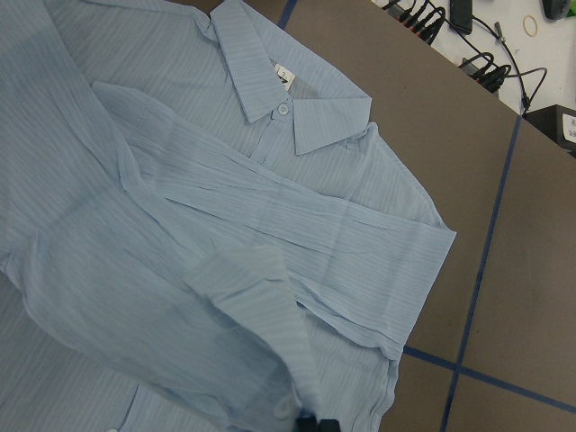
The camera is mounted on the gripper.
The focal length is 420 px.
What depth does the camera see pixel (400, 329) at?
20 inches
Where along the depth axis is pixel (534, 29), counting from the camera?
34 inches
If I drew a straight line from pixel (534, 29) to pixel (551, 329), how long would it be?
24 inches
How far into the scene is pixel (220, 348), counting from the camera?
9 inches
